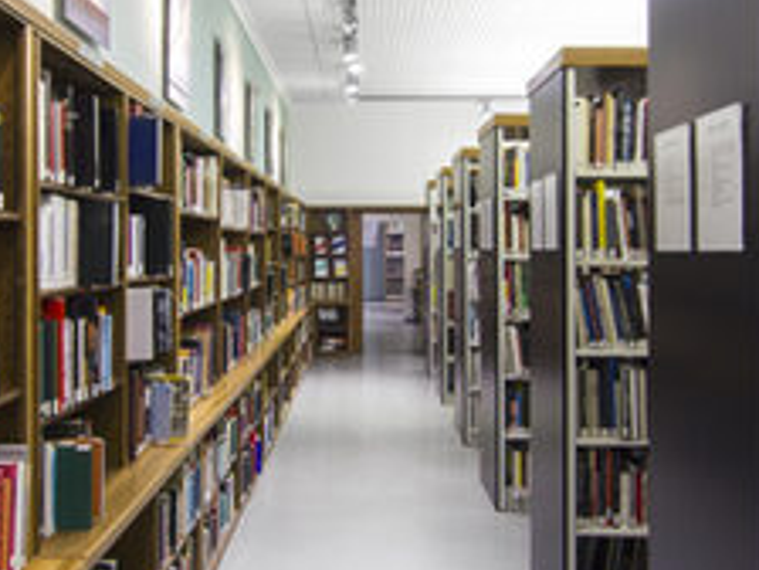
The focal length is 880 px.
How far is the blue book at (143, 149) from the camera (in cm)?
339.5
